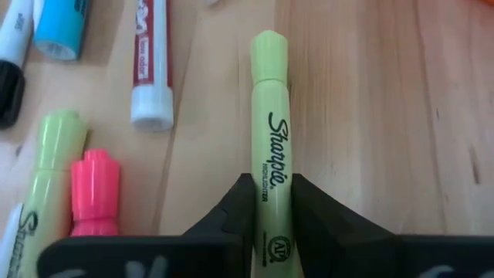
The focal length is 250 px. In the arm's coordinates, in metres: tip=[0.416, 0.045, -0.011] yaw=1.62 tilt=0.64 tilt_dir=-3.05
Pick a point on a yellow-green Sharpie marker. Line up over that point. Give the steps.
Yellow-green Sharpie marker: pixel (270, 132)
Going straight down, the gripper lands at: (271, 182)
Error right in the picture ≈ -0.001 m
Error up in the picture ≈ 0.017 m
Picture right, in the arm's axes = (cos(yaw), sin(yaw)) = (cos(1.62), sin(1.62)) = (-0.049, 0.999)
Picture up, in the arm's axes = (-sin(yaw), cos(yaw)) = (-0.999, -0.049)
Move = error right × picture right + error up × picture up = -0.001 × (-0.049, 0.999) + 0.017 × (-0.999, -0.049) = (-0.017, -0.002) m
Goal = tip + move = (0.416, 0.045) + (-0.017, -0.002) = (0.399, 0.043) m
Distance to move = √((-0.017)² + (-0.002)²) = 0.017 m
Lined up before the move (within 0.02 m)? 0.017 < 0.02, so yes
